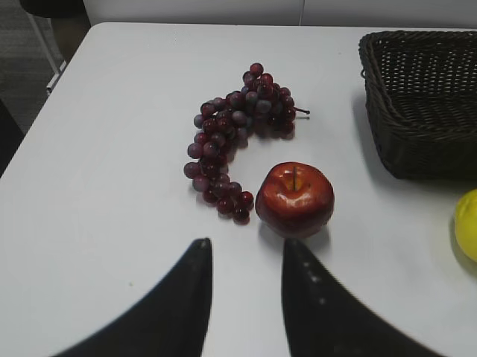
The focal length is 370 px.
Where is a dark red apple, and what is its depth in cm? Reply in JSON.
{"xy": [296, 198], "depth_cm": 32.4}
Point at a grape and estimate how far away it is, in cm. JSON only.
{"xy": [235, 137], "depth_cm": 46.4}
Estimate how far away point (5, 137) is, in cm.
72.1
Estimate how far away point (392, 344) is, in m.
0.07
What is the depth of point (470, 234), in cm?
33.7
